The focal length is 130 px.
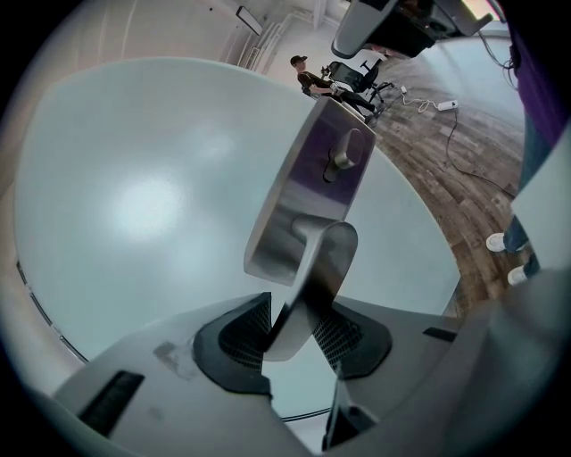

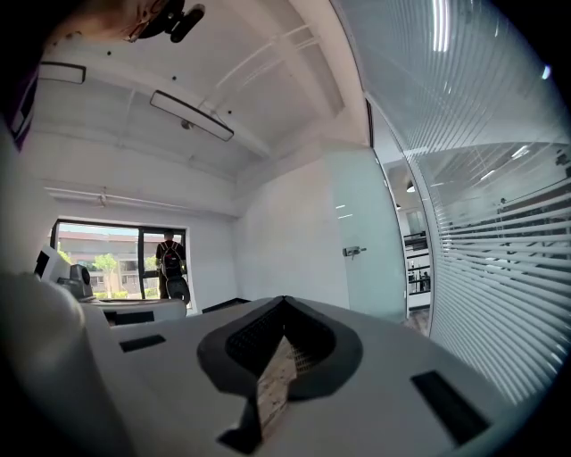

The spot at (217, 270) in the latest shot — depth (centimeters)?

about 266.7 cm

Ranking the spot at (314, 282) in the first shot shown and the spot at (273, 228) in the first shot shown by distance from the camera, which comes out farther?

the spot at (273, 228) in the first shot shown

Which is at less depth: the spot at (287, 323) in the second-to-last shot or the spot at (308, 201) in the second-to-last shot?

the spot at (287, 323) in the second-to-last shot

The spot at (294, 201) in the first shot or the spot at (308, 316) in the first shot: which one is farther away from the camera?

the spot at (294, 201) in the first shot

